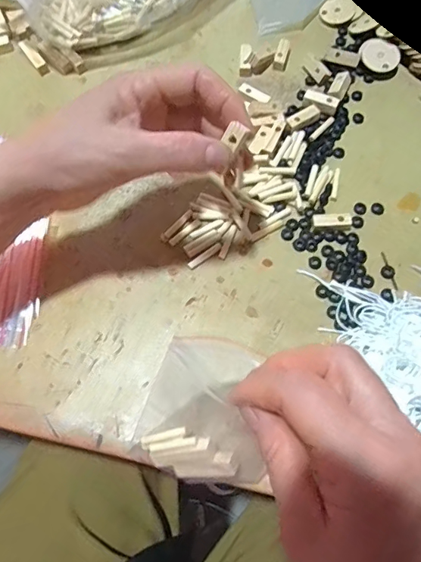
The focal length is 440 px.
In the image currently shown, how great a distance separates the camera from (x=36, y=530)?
39.4 centimetres

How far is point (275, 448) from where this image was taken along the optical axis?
0.195 m

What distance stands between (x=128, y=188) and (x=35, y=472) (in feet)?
0.938

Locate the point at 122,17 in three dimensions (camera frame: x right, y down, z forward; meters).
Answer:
(-0.086, -0.257, 0.428)

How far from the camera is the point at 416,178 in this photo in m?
0.370

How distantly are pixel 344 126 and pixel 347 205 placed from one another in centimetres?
8.1

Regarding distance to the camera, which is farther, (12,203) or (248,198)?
(248,198)

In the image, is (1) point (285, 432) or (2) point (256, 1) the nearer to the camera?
(1) point (285, 432)

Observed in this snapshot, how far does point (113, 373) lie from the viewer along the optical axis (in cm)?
31.5

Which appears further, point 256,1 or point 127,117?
point 256,1

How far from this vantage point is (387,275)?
337 millimetres

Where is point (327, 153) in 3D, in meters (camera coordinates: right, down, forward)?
(0.101, -0.110, 0.378)

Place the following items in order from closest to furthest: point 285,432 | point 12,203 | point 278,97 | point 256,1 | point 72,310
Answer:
point 285,432, point 12,203, point 72,310, point 278,97, point 256,1

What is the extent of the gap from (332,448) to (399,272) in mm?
214

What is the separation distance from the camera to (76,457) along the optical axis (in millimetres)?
418

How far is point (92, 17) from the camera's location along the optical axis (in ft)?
1.391

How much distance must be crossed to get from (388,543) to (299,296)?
0.662 ft

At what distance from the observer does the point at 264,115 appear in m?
0.385

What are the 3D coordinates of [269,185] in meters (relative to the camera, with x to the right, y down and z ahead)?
(0.049, -0.080, 0.365)

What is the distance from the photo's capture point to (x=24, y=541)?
39.0 centimetres

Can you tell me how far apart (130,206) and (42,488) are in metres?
0.277

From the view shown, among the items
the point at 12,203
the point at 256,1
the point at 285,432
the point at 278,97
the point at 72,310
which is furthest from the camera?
the point at 256,1

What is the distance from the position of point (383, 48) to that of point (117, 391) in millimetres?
380
